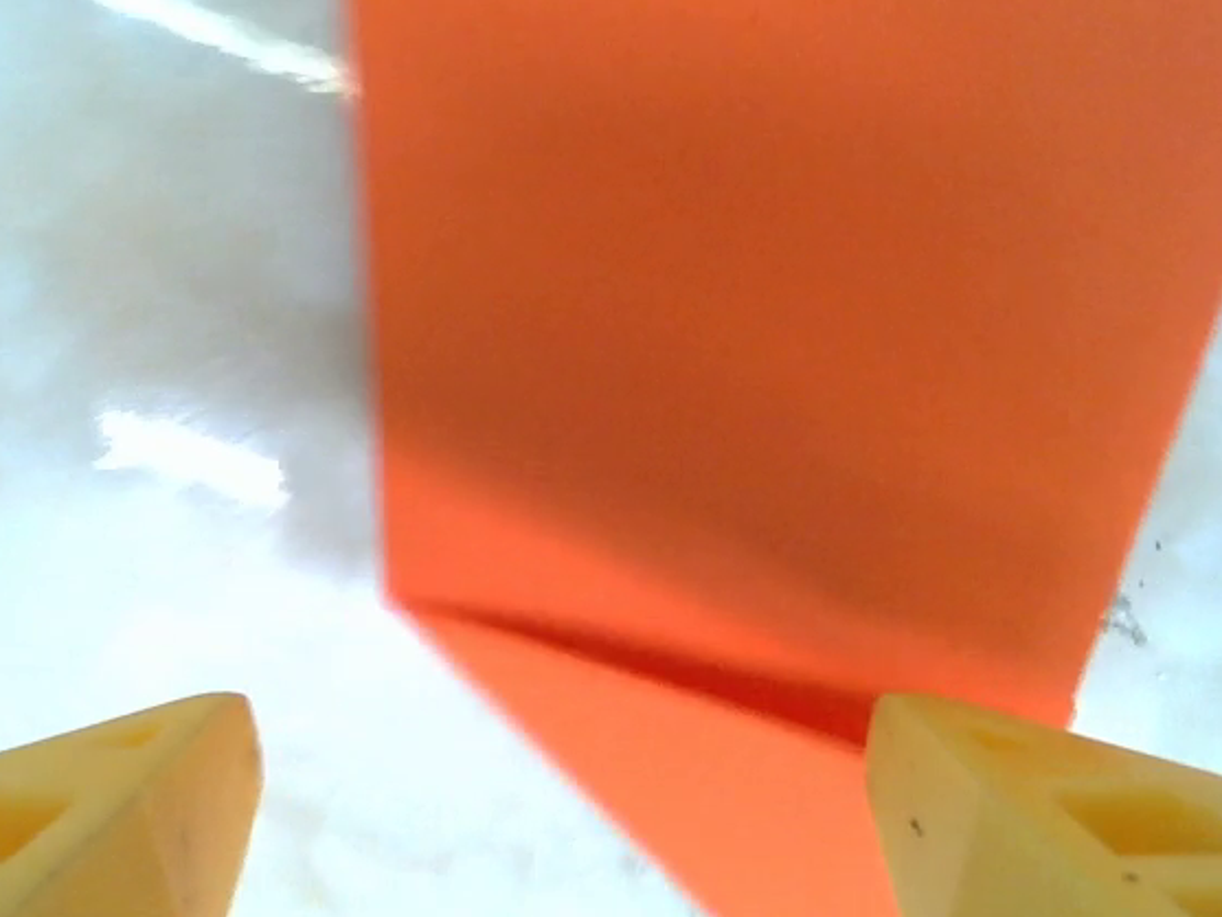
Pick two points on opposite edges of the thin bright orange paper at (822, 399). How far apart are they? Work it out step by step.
True size ~ 11.4 cm
Edge pixels: (378, 399), (1183, 399)
Size in the image = 1183 - 378 = 805 px
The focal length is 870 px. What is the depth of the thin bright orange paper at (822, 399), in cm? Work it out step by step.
Distance = focal length * true size / size in the image = 870 * 11.4 / 805 = 12.3 cm
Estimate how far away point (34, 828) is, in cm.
7.0
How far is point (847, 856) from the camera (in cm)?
14.6
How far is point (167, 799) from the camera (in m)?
0.07
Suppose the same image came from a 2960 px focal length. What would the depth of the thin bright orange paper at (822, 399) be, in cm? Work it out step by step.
Distance = focal length * true size / size in the image = 2960 * 11.4 / 805 = 41.9 cm
